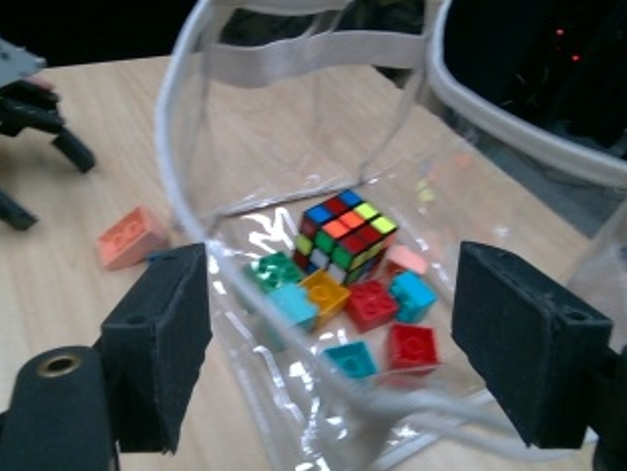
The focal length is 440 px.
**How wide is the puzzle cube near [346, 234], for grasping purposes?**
Something like 7.1 cm.

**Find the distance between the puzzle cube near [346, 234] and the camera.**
I'd estimate 32.9 cm.

